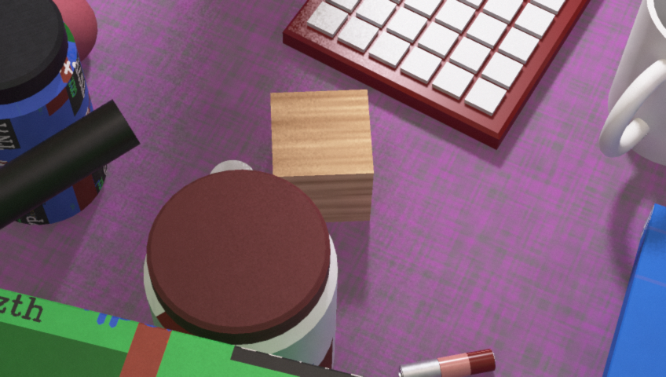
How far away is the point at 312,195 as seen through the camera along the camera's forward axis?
0.61 m

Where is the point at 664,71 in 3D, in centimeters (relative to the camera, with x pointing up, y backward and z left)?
(5.4, -59.1, -15.4)

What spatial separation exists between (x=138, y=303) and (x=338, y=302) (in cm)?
9.6

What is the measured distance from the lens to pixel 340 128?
2.005 feet

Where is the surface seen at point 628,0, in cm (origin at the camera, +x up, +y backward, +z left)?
(10.5, -71.1, -16.5)

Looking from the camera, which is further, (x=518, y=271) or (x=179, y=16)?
(x=179, y=16)

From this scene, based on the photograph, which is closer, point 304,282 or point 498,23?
point 304,282

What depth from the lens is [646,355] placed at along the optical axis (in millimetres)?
580

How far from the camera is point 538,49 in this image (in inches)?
26.63

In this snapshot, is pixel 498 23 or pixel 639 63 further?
pixel 498 23

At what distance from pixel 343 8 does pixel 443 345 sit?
19.4cm

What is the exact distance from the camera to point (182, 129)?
0.67 metres

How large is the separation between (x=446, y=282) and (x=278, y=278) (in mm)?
148

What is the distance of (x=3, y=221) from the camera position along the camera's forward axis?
52.0cm

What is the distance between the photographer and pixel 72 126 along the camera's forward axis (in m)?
0.52

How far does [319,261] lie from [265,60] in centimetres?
21.2

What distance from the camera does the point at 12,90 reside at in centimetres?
53.5
